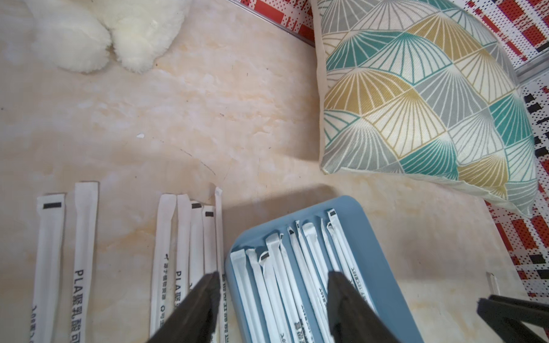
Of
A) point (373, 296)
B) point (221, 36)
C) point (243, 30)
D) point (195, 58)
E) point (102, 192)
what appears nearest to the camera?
point (102, 192)

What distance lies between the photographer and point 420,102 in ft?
0.792

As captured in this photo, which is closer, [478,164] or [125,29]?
[125,29]

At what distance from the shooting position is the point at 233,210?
0.233m

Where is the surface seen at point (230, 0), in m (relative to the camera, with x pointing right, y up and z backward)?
(-0.091, 0.328, -0.416)

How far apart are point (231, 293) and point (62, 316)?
121 mm

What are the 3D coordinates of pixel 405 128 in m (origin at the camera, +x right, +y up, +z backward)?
(0.148, 0.046, -0.235)

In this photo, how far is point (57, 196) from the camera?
16.8cm

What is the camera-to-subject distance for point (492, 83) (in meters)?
0.273

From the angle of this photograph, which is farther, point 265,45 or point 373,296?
point 265,45

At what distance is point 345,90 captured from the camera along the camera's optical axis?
9.80 inches

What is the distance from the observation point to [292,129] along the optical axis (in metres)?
0.326

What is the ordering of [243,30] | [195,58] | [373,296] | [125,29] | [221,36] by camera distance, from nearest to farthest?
[125,29] < [373,296] < [195,58] < [221,36] < [243,30]

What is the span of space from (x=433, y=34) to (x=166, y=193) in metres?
0.363

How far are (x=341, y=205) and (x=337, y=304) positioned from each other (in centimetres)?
20.6

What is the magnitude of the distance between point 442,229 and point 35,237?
1.873 ft

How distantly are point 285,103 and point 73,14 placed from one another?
0.848 feet

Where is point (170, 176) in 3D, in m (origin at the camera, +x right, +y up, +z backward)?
(-0.109, -0.004, -0.215)

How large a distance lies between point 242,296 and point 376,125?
0.213m

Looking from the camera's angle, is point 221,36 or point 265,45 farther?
point 265,45

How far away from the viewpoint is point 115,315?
15.8cm

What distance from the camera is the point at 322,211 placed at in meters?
0.284

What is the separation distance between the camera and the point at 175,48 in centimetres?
28.2
